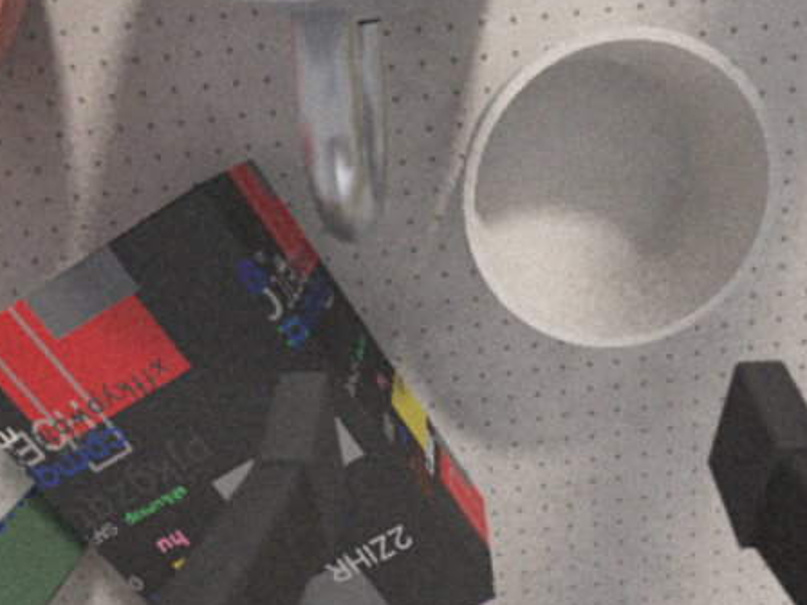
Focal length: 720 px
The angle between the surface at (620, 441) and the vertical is 90 degrees.
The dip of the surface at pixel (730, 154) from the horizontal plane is 86 degrees.
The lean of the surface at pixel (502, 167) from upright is 90 degrees.
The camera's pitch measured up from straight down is 17 degrees.
